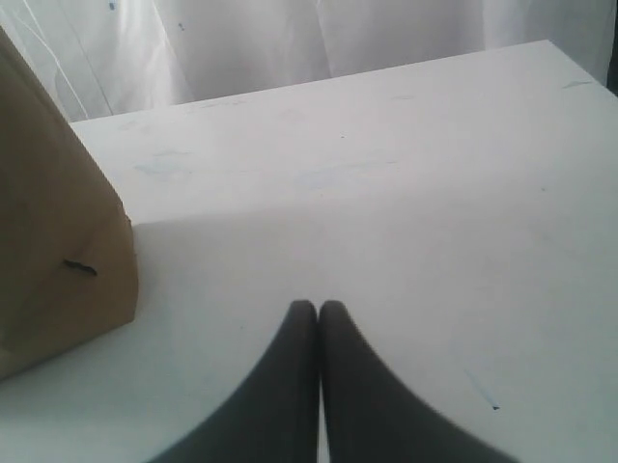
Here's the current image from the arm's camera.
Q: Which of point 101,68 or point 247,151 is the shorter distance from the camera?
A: point 247,151
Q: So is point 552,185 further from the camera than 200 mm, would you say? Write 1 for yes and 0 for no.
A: 1
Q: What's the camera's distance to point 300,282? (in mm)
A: approx. 366 mm
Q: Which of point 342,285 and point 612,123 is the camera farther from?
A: point 612,123
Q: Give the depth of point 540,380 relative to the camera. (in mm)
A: approx. 268 mm
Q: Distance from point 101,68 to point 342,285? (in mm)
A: approx. 662 mm
